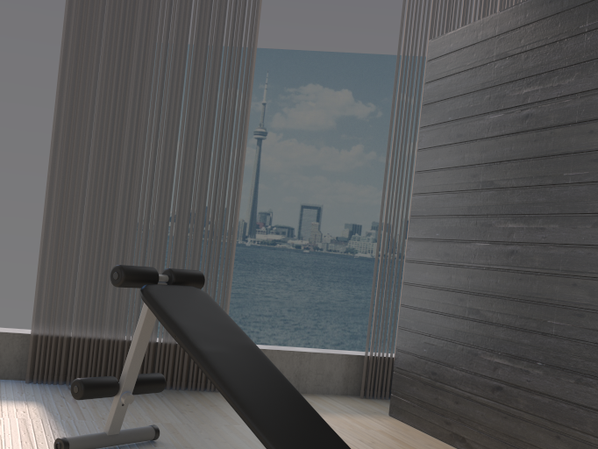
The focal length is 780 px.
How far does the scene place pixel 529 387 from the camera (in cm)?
338

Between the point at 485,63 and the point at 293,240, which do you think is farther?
the point at 293,240

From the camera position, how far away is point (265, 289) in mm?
34127

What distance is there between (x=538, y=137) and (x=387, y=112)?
3071 cm

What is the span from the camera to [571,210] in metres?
3.28

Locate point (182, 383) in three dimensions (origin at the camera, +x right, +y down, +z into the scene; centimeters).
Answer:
(-67, 92, 445)

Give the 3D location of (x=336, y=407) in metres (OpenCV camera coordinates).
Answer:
(0.21, 1.06, 4.49)

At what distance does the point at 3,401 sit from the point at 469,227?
2.44 m

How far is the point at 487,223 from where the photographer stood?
3.79m

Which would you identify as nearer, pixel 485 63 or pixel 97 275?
pixel 485 63

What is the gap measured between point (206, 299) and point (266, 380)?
1.51ft

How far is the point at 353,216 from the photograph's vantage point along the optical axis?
3376 centimetres

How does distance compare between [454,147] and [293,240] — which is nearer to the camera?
[454,147]

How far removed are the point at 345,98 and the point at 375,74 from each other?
1621 millimetres

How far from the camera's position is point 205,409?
3993 mm

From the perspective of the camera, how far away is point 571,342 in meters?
3.19

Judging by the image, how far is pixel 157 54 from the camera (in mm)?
4385

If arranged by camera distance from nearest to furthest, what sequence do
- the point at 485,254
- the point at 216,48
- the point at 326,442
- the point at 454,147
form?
1. the point at 326,442
2. the point at 485,254
3. the point at 454,147
4. the point at 216,48

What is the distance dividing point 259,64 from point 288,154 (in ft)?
14.0

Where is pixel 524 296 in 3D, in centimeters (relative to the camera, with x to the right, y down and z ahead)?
(99, 32, 348)

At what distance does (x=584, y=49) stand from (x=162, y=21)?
2.27 meters

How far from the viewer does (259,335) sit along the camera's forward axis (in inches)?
1340

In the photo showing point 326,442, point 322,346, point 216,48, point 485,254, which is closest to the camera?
point 326,442
